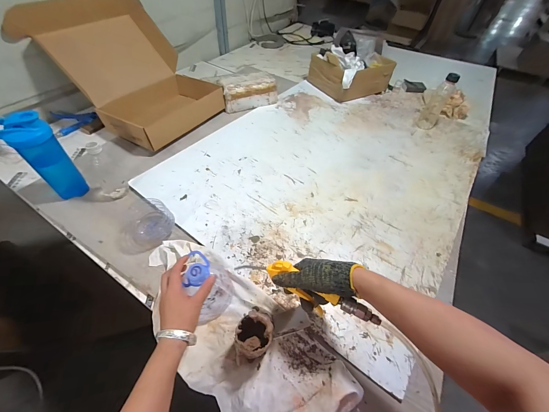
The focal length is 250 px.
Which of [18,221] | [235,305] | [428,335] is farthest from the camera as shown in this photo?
[18,221]

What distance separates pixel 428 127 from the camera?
1.01m

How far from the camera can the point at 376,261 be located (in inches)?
23.47

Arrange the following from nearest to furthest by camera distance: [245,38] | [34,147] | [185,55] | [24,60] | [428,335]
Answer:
[428,335] < [34,147] < [24,60] < [185,55] < [245,38]

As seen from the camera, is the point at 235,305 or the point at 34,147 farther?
the point at 34,147

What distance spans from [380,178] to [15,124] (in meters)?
0.94

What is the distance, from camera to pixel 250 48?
60.49 inches

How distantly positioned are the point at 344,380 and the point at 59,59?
116.2 cm

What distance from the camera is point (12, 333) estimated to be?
105.7cm

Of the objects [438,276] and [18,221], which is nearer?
[438,276]

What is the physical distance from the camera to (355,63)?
109.7 centimetres

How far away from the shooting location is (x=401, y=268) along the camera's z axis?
583 mm

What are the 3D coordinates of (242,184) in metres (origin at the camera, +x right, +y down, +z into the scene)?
(-0.096, -0.066, 0.740)

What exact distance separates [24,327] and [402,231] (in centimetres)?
159.4

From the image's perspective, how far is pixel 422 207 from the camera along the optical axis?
2.356 ft

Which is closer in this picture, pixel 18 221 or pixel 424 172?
pixel 424 172

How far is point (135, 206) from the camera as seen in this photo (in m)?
0.66

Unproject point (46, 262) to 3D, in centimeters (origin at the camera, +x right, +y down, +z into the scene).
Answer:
(-105.9, 26.4, 114.0)

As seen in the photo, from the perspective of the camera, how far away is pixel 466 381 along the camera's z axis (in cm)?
26.6

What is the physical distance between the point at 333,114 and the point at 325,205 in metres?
0.53

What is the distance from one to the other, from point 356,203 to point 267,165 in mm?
301

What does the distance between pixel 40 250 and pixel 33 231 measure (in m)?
0.10

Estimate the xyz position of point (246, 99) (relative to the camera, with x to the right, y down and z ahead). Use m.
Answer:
(-0.115, -0.436, 1.005)
